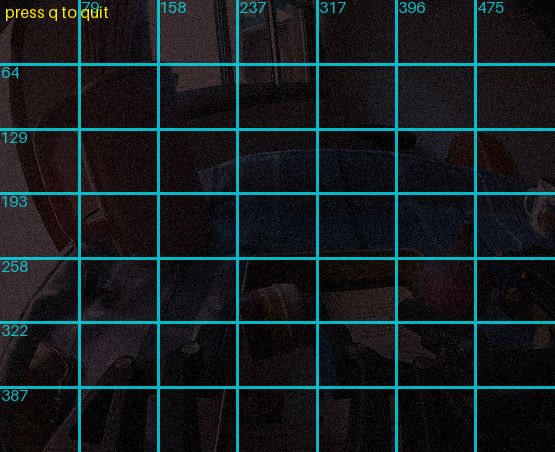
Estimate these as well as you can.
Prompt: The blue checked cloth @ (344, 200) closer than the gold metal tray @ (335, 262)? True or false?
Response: False.

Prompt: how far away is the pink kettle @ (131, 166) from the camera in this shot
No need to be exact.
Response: 19 cm.

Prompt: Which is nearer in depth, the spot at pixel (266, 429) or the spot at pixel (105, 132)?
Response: The spot at pixel (266, 429).

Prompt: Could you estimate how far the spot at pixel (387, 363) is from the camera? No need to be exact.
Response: 7 cm.

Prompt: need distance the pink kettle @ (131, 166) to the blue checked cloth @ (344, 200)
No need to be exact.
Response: 27 cm.

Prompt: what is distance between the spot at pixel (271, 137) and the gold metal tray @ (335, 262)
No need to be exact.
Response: 155 cm.

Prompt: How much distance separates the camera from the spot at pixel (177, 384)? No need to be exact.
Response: 5 cm.

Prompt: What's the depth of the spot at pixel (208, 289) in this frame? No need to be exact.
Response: 21 cm.

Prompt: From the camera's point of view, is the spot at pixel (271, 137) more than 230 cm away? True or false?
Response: False.

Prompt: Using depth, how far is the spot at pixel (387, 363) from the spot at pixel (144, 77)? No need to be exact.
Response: 28 cm.

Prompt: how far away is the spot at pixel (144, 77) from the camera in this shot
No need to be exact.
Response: 16 cm.

